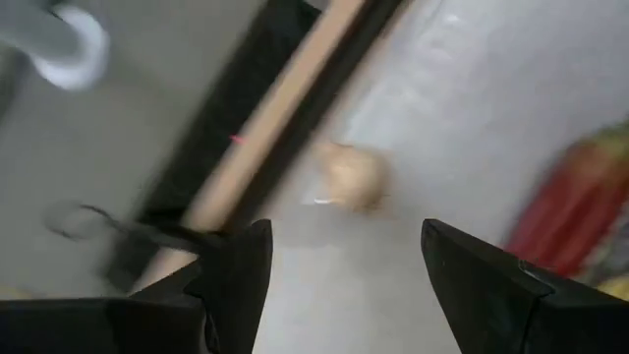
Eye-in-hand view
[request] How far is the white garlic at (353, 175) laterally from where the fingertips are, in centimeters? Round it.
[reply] Right by 1 centimeter
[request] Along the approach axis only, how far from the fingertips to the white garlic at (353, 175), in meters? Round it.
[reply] Approx. 0.08 meters
